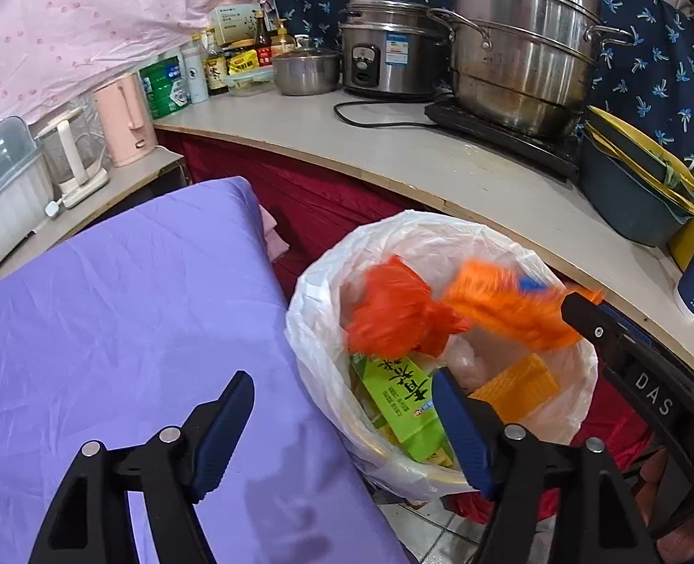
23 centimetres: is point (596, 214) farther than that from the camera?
yes
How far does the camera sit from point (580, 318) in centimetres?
12.8 centimetres
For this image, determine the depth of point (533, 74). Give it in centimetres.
30.7 centimetres
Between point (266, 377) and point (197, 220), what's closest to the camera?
point (266, 377)
